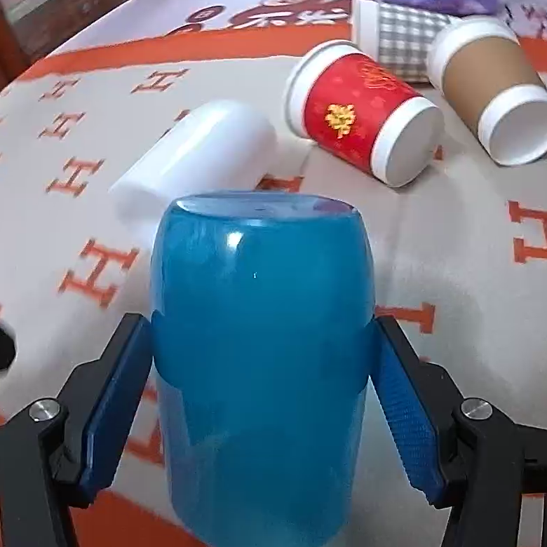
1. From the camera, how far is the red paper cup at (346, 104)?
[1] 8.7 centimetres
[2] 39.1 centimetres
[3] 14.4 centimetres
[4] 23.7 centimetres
[4]
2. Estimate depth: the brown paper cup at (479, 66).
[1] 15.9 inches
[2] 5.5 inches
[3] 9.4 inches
[3]
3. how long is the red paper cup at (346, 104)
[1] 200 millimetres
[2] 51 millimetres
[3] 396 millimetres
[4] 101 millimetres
[4]
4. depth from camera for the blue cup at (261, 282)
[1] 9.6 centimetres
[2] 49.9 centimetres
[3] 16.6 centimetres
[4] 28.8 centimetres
[1]
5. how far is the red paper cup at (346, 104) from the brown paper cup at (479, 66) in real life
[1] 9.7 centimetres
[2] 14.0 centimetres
[1]
